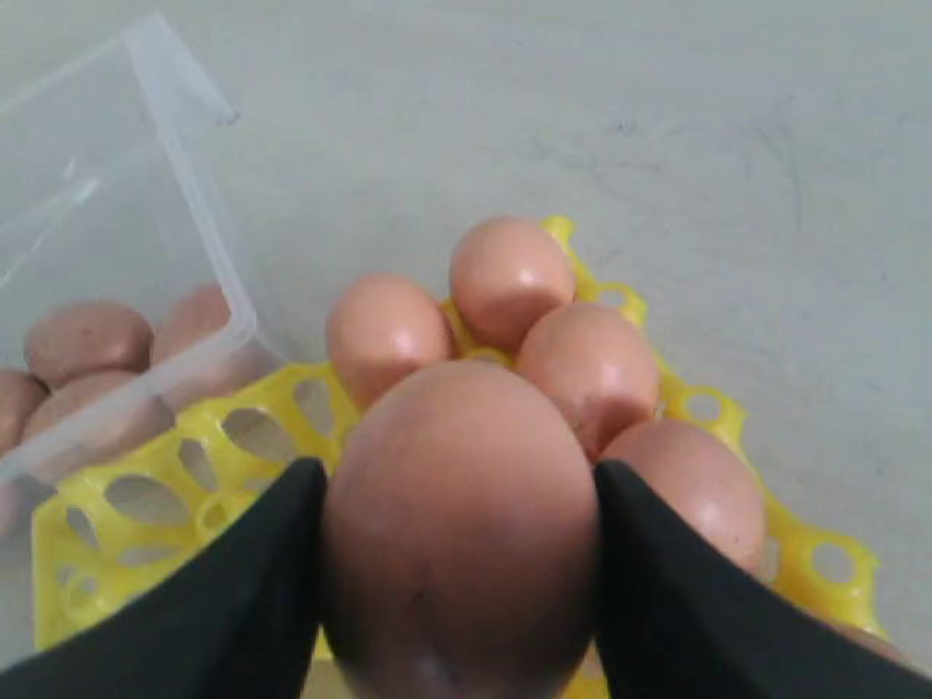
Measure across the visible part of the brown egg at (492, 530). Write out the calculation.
True size ≈ 3.7 cm
Endpoints: (322, 530), (597, 530)
Size in pixels = 597 − 322 = 275 px
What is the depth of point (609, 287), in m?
0.247
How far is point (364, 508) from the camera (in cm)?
9.0
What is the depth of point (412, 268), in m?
0.329
